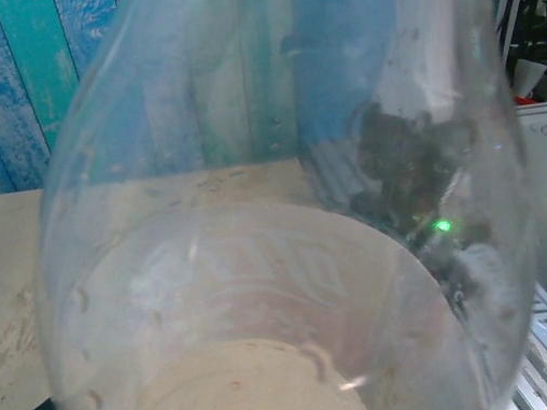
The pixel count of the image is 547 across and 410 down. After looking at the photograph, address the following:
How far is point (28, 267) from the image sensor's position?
0.46 meters

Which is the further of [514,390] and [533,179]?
[533,179]

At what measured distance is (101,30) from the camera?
0.58 metres

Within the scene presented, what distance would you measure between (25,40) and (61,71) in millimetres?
59

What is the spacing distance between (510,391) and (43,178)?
69.7cm

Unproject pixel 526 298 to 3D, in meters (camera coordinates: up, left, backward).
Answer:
(-0.081, -0.219, -0.370)

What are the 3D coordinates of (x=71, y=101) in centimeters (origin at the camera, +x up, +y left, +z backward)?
(15.7, 30.6, -62.6)

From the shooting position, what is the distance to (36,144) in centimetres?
65.4

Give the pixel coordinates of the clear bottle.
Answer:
[272, 286]

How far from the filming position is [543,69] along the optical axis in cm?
285.9

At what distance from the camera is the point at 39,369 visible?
33.5 cm

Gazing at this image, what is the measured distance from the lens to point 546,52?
321.9cm

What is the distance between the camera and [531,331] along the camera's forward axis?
34.5 centimetres

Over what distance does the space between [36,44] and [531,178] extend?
0.70 meters

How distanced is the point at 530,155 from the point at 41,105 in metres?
0.72

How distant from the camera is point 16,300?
41.0 centimetres
